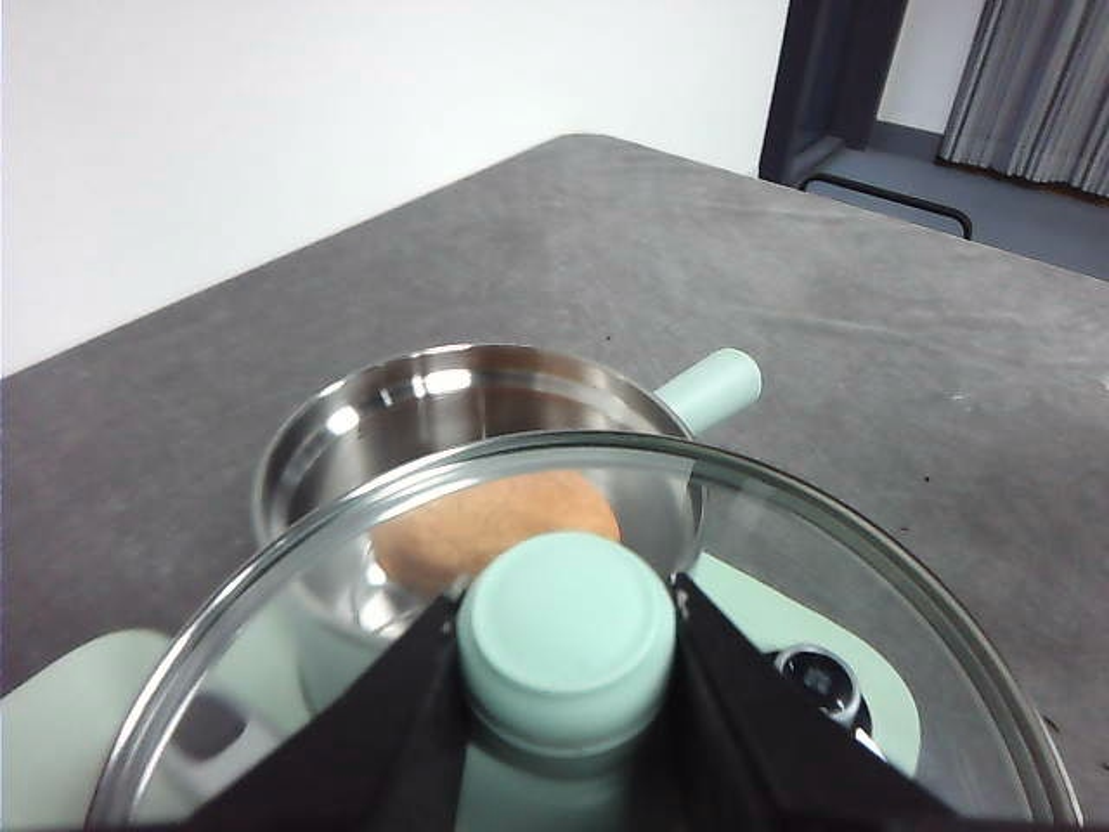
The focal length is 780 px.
1. To guide a person at the camera from the mint-green knob located at (567, 616) to the lid located at (822, 590), do I say go right or left?
(A) right
(B) left
A
2. If the mint-green knob located at (567, 616) and the lid located at (822, 590) were towed in a line straight toward the camera, would the mint-green knob located at (567, 616) be in front?
(A) no
(B) yes
B
3. If this photo were flipped top to bottom, would the mint-green knob located at (567, 616) appear to the right or left of the lid located at (822, 590)?
(A) left
(B) right
A
4. If pixel size alone were used to judge real size, would that method underestimate or overestimate the mint-green knob located at (567, 616) relative to the lid located at (822, 590)?
(A) underestimate
(B) overestimate
B
